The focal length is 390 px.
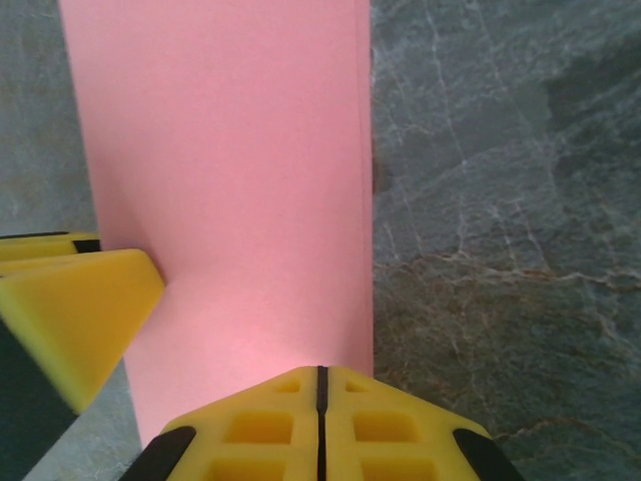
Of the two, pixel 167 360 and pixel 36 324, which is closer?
pixel 36 324

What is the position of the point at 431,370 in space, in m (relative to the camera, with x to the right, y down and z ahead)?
(0.023, 0.029, 0.085)

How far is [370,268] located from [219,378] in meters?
0.065

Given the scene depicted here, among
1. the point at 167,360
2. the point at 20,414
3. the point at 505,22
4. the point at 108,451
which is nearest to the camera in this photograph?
the point at 505,22

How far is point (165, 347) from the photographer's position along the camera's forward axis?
0.128m

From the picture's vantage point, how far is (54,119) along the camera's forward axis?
0.523ft

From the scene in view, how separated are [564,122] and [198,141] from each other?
0.082 m

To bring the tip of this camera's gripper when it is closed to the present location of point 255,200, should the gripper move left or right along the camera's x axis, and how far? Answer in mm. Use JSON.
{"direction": "left", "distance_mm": 18}

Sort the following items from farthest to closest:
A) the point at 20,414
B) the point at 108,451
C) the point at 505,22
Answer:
the point at 108,451 → the point at 20,414 → the point at 505,22

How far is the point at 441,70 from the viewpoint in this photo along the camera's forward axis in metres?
0.069

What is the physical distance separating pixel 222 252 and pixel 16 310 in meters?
0.046

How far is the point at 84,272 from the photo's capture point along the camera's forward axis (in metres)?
0.095

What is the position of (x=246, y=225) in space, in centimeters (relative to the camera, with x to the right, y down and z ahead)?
(-2.0, -0.3, 10.1)

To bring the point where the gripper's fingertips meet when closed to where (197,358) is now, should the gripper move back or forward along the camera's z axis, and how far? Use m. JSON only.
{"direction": "forward", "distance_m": 0.029}

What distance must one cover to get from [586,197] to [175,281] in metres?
0.106

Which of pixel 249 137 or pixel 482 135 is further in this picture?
pixel 249 137

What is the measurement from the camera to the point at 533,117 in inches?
2.48

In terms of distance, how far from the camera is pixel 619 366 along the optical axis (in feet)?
0.210

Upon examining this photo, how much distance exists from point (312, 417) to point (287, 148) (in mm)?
57

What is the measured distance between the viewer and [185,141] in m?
0.105

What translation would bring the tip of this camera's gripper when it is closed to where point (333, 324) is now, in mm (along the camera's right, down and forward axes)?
(2, -14, 2)

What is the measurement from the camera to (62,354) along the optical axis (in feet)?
0.279

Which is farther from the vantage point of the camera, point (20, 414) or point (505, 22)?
point (20, 414)

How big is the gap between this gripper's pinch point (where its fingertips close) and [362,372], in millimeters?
9

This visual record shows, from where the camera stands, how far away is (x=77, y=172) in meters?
0.159

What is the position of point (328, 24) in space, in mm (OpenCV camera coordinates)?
(1, -43, 80)
